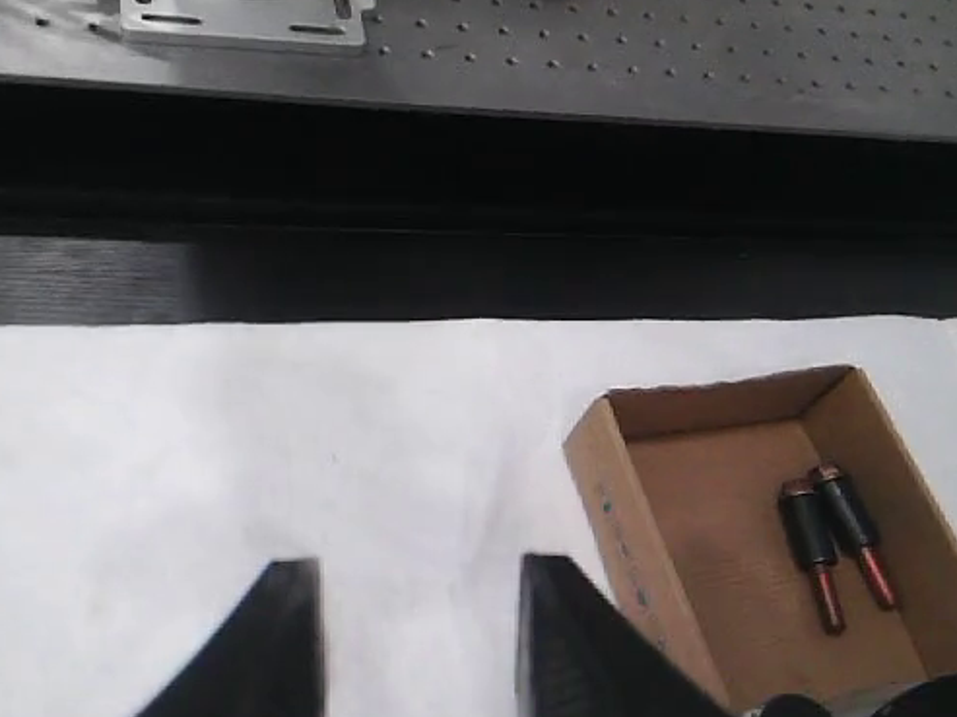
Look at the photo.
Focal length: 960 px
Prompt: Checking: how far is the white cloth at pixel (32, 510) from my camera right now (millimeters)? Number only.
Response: 407

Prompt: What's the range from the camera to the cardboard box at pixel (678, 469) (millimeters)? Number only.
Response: 483

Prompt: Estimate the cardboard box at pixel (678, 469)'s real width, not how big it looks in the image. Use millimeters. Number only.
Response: 153

